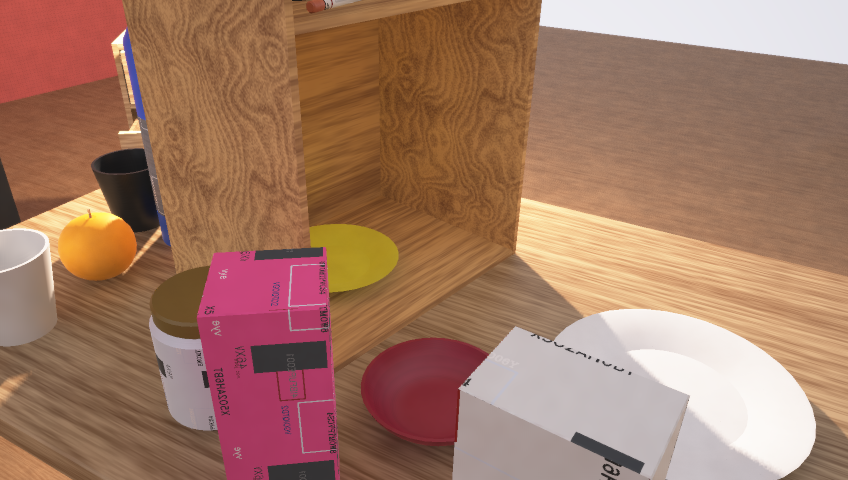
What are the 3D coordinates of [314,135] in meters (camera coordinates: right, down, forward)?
(-0.127, -0.121, 0.757)

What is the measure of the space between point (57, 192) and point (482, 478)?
7.734ft

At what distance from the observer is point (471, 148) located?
74.9 centimetres

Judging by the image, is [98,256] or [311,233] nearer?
[98,256]

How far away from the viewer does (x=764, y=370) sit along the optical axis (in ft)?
1.89

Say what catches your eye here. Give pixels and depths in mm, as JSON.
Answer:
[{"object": "box", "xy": [271, 363], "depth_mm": 362}, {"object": "cup", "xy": [127, 188], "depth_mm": 757}]

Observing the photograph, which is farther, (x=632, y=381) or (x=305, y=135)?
(x=305, y=135)

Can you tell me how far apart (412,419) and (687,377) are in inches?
9.86

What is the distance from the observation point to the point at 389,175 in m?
0.86

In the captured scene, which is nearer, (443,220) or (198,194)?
(198,194)

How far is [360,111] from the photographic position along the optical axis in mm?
801

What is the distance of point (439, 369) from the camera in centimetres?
57.8

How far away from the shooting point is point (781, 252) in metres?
2.02

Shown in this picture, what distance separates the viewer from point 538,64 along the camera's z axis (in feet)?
12.82

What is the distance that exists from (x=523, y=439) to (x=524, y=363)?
0.140 ft

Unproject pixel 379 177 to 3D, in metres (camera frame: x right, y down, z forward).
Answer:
(-0.059, -0.083, 0.870)

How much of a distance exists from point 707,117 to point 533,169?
1142mm

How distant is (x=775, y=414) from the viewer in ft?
1.75
